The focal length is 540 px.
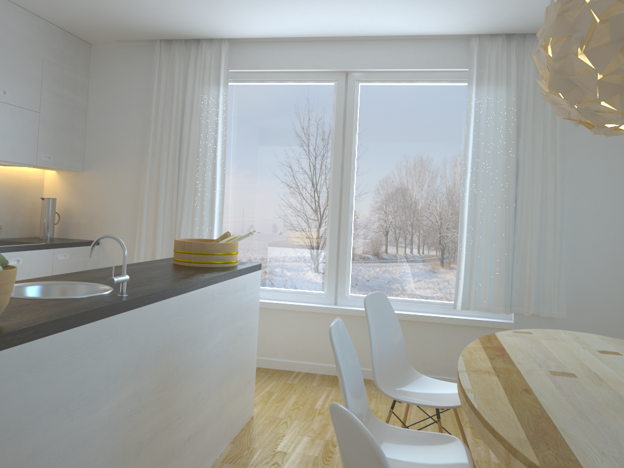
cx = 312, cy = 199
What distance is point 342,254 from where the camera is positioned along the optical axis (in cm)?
439

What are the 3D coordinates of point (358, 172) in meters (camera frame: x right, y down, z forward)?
(0.38, -0.22, 4.42)

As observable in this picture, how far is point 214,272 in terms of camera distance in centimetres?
277

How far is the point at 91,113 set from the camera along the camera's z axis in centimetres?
482

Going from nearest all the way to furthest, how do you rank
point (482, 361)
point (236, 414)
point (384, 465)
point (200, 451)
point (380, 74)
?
1. point (384, 465)
2. point (482, 361)
3. point (200, 451)
4. point (236, 414)
5. point (380, 74)

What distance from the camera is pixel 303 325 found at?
172 inches

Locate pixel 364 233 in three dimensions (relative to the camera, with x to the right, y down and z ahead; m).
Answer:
(0.43, 0.27, 4.40)

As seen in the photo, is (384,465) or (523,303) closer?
(384,465)

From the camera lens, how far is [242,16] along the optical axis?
3.96m

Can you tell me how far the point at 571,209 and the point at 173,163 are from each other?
318cm

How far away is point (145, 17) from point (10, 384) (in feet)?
11.1

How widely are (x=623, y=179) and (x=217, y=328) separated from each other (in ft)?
10.2

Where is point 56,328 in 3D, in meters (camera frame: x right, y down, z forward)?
(-0.70, 0.35, 1.49)

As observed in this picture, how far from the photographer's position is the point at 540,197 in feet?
13.0

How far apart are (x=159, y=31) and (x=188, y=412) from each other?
10.3 feet

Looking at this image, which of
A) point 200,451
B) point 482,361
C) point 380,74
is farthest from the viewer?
point 380,74

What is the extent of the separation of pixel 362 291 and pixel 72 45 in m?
3.21

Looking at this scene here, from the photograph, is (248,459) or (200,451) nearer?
(200,451)

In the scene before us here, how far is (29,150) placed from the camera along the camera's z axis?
4149 millimetres

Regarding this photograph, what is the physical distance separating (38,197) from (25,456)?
3909 mm

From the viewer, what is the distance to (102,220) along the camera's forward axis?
4.76 m

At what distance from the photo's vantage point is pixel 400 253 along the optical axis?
4331 mm
